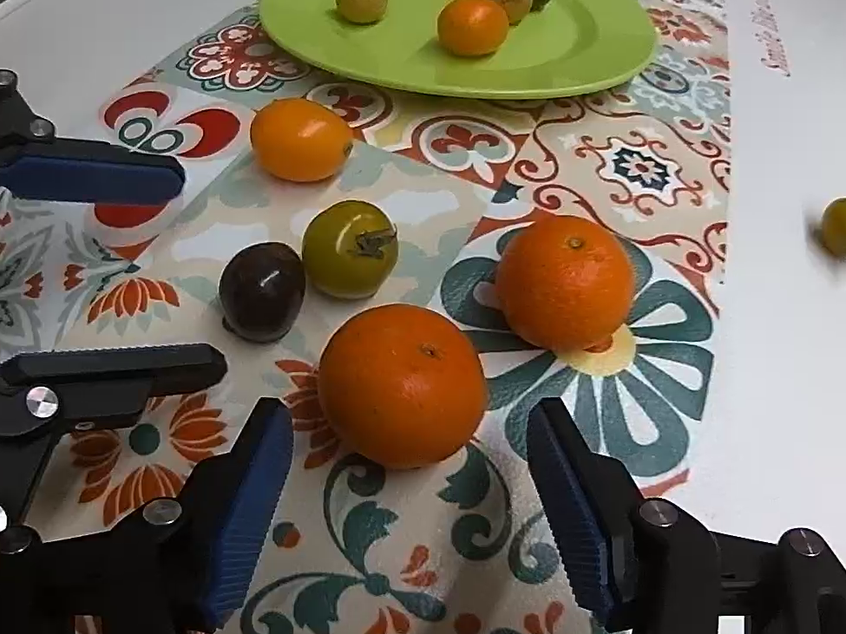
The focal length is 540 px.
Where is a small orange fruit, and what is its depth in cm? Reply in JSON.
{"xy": [303, 142], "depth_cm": 17.6}
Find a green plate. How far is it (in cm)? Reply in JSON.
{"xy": [592, 36], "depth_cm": 26.0}
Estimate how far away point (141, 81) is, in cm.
24.4
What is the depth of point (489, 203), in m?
0.191
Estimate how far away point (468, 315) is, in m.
0.161
